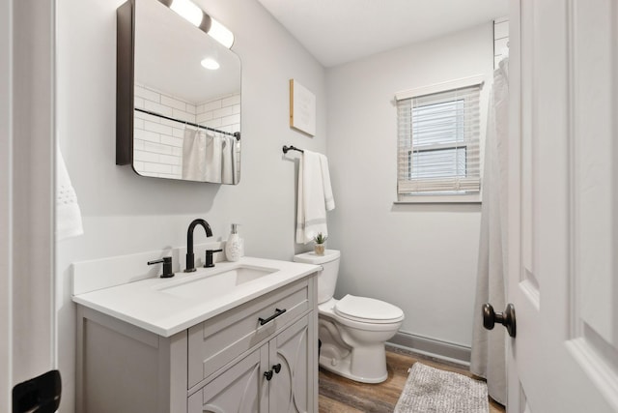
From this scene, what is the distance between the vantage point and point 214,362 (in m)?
0.84

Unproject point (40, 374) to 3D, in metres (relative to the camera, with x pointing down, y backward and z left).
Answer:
(0.16, -0.26, 0.25)

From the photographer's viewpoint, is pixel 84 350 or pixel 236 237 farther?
pixel 236 237

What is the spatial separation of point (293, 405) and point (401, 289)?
132 centimetres

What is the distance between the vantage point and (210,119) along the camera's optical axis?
1385mm

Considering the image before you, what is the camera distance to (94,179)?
3.31ft

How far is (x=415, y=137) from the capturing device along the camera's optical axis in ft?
7.20

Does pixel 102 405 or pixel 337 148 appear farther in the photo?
pixel 337 148

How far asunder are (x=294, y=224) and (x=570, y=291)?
1817 millimetres

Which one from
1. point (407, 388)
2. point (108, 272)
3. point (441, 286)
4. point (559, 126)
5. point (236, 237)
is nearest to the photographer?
point (559, 126)

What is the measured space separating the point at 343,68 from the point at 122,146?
2026 millimetres

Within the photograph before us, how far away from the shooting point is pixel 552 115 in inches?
15.5

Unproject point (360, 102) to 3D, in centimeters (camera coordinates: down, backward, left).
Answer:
(-90, -242, -44)

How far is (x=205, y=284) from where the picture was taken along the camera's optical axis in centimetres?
123

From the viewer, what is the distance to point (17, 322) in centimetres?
25

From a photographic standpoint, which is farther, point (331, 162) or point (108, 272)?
point (331, 162)

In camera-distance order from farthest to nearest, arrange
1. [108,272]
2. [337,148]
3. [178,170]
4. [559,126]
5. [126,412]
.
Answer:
[337,148] > [178,170] > [108,272] > [126,412] > [559,126]

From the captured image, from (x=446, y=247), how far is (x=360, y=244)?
665 mm

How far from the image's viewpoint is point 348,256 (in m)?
2.47

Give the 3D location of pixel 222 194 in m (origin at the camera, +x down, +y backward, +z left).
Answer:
(-0.06, -1.51, 0.46)

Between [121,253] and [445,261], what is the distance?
2016 mm

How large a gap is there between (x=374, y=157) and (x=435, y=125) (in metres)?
0.51

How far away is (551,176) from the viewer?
1.32 ft
